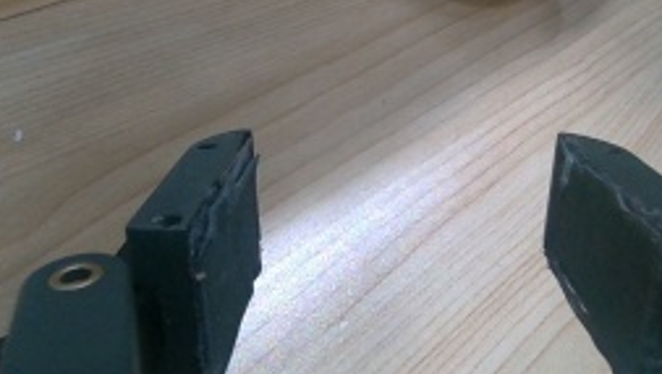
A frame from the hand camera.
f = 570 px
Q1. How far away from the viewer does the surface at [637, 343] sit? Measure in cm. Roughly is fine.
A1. about 8 centimetres

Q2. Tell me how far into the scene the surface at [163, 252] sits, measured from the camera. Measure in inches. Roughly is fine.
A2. about 3 inches

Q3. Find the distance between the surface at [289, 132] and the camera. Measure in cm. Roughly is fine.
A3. about 19 centimetres

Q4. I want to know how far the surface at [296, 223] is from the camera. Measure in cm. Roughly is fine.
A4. about 17 centimetres

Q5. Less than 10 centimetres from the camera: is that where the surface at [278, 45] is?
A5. no

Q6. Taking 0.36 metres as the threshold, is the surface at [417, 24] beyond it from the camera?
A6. no

